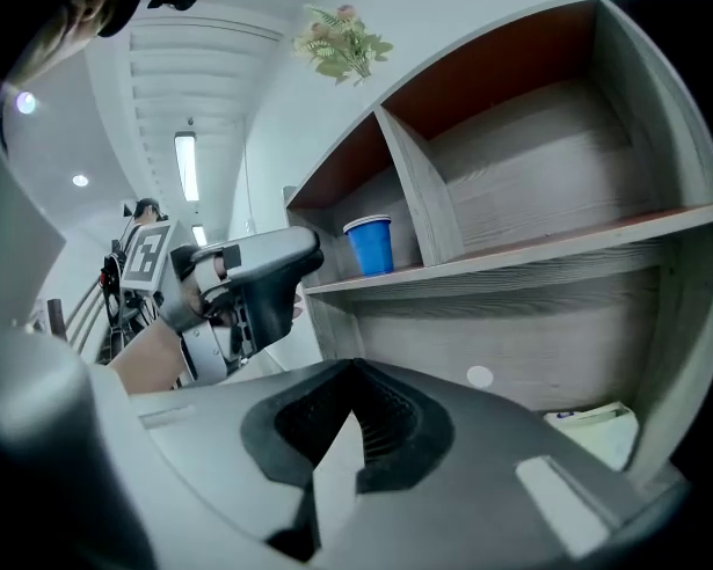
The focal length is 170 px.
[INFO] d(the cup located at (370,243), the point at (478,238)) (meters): 0.165
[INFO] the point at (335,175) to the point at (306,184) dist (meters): 0.059
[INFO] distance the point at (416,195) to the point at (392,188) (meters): 0.180
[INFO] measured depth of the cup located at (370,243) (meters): 0.241
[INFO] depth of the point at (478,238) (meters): 0.228
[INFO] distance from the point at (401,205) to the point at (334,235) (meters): 0.212
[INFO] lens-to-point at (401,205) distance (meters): 0.310
